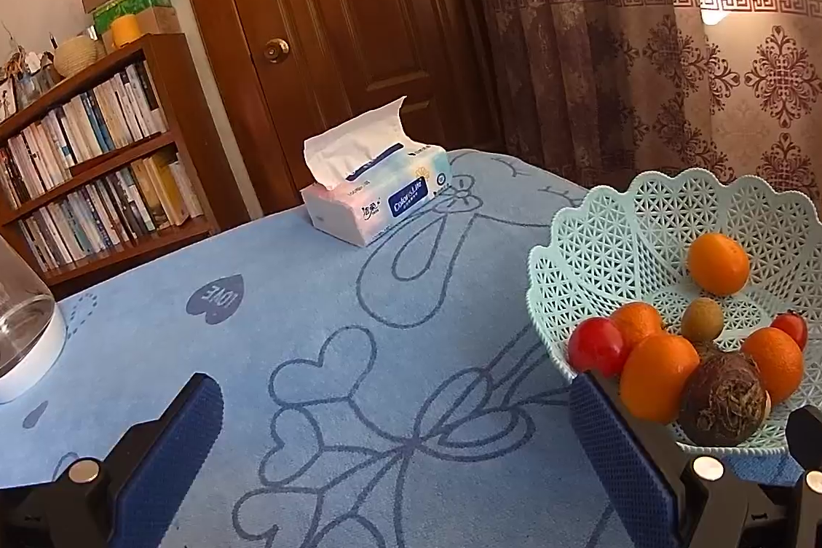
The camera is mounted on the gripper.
the tissue pack width	5 in
far object the tissue pack vs the red tomato at (595,342)	the tissue pack
